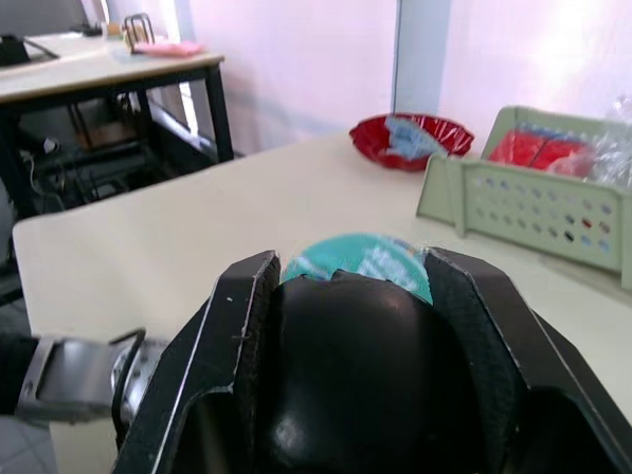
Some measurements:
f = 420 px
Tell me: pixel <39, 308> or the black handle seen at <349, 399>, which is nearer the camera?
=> The black handle seen at <349, 399> is closer to the camera.
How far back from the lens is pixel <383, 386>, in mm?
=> About 66mm from the camera.
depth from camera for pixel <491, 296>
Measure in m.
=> The depth is 0.07m.
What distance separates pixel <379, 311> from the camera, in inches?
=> About 3in from the camera.
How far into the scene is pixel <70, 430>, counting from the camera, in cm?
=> About 37cm.
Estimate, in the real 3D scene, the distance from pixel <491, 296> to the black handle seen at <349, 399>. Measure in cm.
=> They're about 3cm apart.
